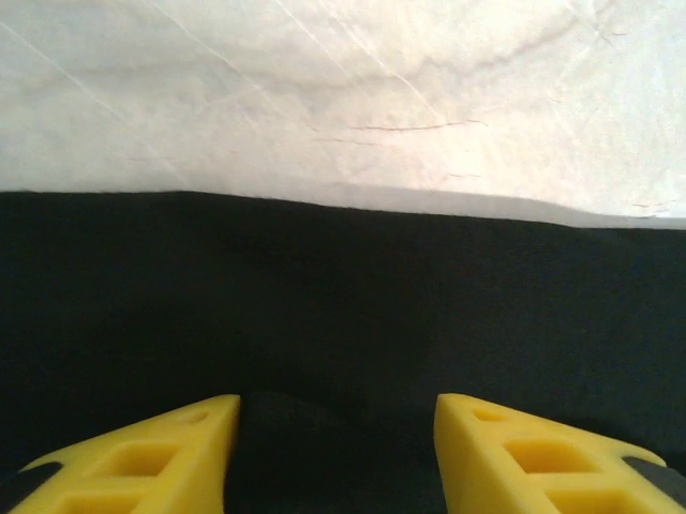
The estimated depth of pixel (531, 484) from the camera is 5.8 cm.
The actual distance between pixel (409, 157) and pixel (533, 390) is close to 8.3 cm.
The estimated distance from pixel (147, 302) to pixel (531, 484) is 7.9 cm.
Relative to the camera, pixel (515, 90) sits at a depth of 12.9 cm.
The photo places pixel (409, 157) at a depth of 11.7 cm.
